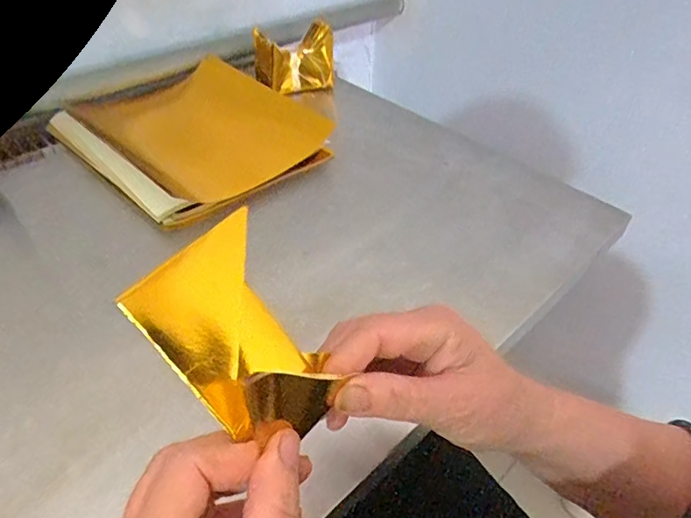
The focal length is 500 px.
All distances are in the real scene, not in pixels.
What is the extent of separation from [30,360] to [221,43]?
56.1 centimetres

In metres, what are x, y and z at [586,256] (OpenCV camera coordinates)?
(0.232, -0.002, 0.485)

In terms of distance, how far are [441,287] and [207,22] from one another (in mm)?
555

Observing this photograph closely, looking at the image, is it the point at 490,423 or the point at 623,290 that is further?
the point at 623,290

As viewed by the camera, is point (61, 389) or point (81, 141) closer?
point (61, 389)

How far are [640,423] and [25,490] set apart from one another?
1.216ft

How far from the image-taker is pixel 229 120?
0.59m

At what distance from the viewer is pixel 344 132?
61.4cm

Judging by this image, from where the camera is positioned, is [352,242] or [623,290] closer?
[352,242]

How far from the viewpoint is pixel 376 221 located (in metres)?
0.50

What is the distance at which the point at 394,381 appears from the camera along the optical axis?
238 mm

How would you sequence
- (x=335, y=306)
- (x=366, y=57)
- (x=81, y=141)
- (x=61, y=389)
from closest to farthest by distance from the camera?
(x=61, y=389) → (x=335, y=306) → (x=81, y=141) → (x=366, y=57)

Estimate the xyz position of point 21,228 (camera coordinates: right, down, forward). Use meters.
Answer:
(-0.314, -0.029, 0.489)

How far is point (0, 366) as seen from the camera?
35.8cm

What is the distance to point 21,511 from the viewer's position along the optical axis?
0.29 m

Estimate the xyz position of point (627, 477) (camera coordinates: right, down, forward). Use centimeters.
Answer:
(15.8, 12.2, 28.2)

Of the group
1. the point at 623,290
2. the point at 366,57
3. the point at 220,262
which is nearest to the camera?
the point at 220,262

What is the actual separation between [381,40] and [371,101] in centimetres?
33.8

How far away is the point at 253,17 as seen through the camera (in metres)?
0.78

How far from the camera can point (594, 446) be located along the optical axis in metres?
0.28

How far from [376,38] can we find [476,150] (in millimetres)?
487

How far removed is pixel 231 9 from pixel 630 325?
0.82 metres

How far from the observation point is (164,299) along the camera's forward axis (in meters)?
0.22
